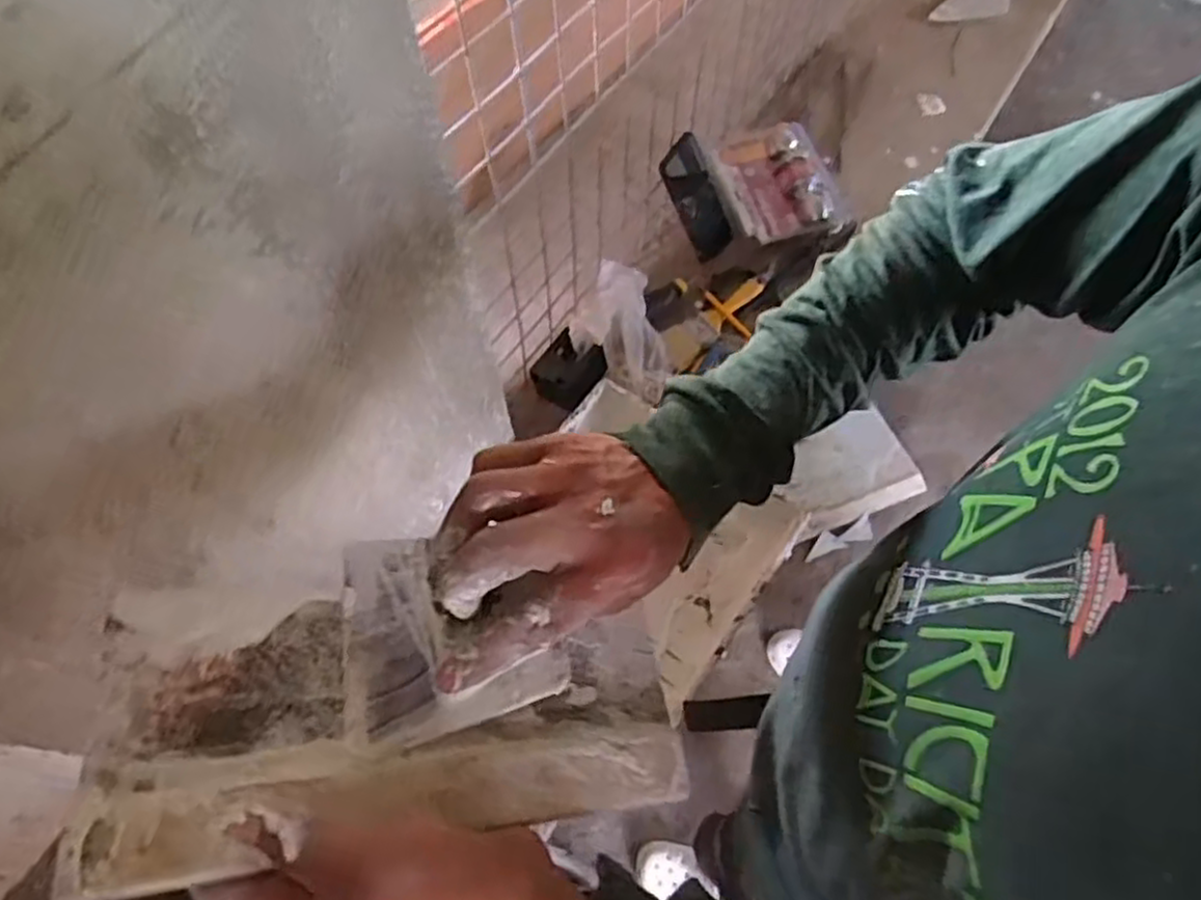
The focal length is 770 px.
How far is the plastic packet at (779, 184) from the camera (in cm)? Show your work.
Edge pixels: (755, 130), (799, 236)
Real size ≈ 17.0 cm
Apparent size = √((799 - 755)² + (236 - 130)²) = 115 px
Depth = focal length · real size / apparent size = 770 · 17.0 / 115 = 113.8 cm
